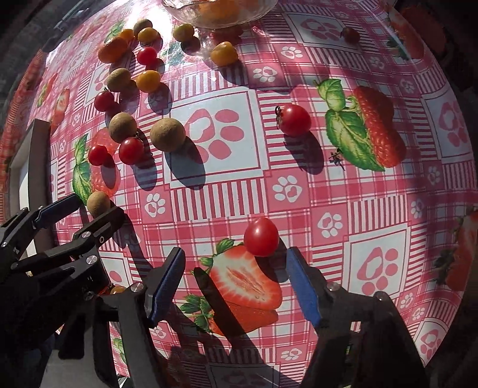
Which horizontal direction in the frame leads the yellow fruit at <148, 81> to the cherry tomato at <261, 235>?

right

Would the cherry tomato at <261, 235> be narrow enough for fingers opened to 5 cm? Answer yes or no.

Yes.

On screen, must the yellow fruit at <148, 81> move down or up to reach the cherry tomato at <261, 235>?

down

